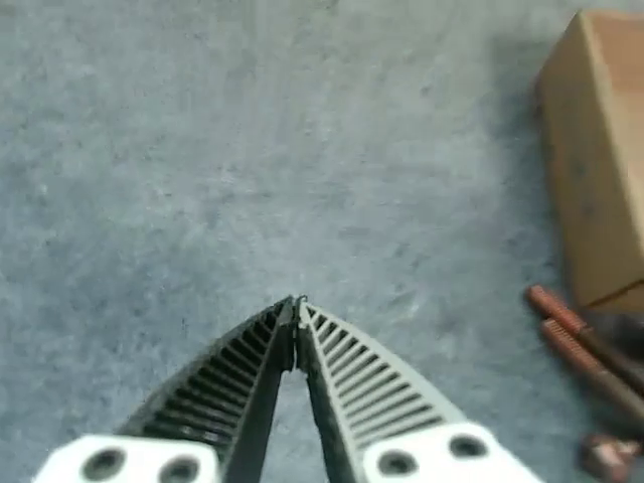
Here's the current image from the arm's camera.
The cardboard box at 604,151 appears at a camera distance of 0.201 meters.
The distance between the lens and point 22,207 is 0.230 meters.
The actual distance between point 3,444 and point 181,166 is close to 0.147 meters.
The distance from the camera to point 327,334 is 0.114 meters.
The distance of point 22,207 from the cardboard box at 604,151 is about 0.278 meters.
